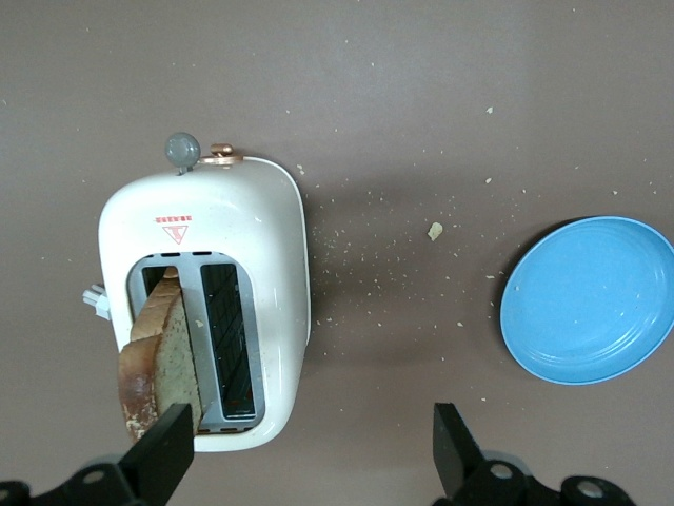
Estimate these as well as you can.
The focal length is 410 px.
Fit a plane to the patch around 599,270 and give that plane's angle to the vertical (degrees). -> 87
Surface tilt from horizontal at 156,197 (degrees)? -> 24
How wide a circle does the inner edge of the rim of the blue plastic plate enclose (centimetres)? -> 19.1
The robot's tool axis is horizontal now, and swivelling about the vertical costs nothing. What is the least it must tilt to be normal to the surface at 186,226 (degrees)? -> 88
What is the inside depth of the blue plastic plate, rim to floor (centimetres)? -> 1.7
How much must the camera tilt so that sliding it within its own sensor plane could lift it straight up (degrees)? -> 74
